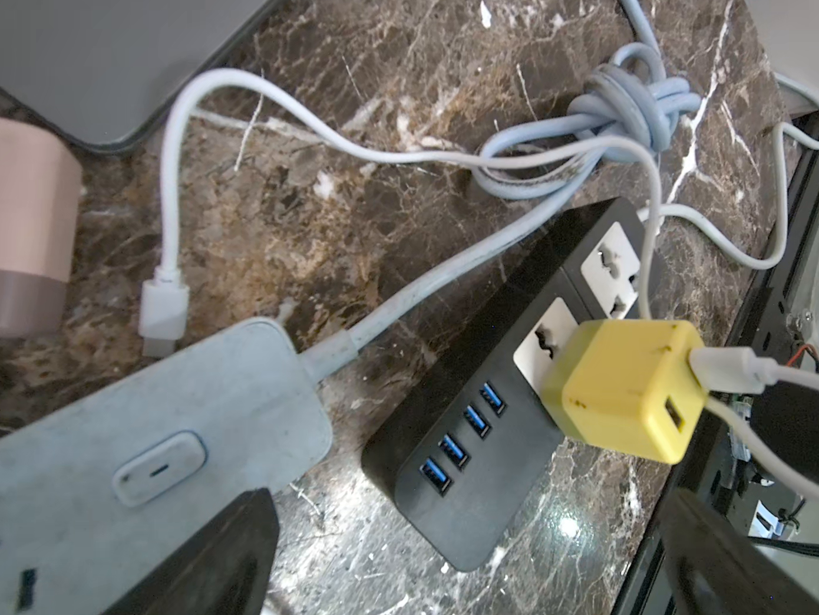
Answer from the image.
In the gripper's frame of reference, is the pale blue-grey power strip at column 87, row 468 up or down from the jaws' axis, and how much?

0.014 metres up

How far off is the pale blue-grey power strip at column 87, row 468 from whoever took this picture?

about 0.089 metres

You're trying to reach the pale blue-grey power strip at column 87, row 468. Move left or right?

left

